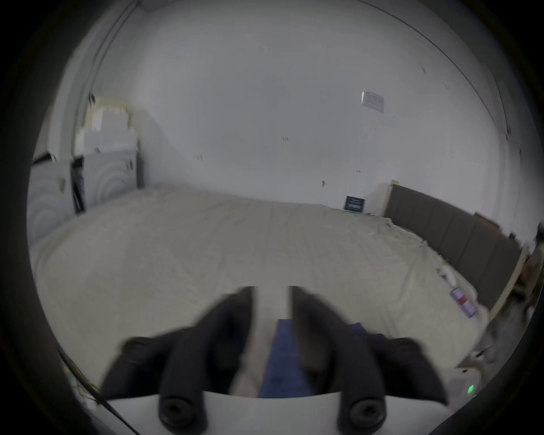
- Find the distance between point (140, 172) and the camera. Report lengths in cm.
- 115.0 cm
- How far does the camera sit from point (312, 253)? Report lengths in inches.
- 21.0 in
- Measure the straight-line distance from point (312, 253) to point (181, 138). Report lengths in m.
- 1.281 m
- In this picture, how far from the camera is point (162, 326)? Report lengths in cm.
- 20.4 cm
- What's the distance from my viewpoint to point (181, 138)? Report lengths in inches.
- 41.8 in
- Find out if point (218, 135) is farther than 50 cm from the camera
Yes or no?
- yes
